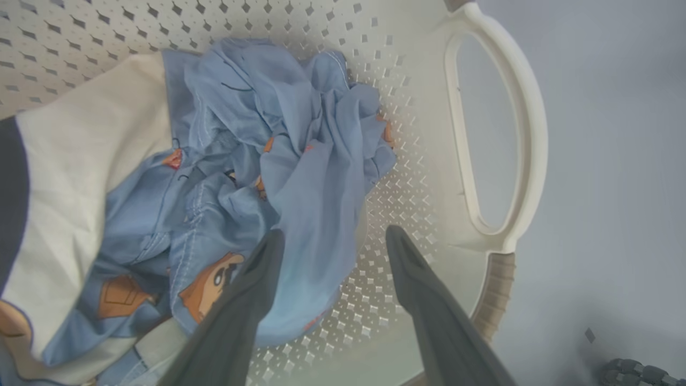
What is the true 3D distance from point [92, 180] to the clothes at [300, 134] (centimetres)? 12.7 centimetres
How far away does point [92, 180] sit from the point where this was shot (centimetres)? 14.9 centimetres
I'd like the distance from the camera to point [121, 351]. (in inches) 6.0 inches
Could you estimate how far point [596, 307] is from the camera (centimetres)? 36.1 centimetres
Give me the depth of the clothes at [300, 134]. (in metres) 0.140 metres
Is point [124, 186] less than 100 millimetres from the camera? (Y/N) N
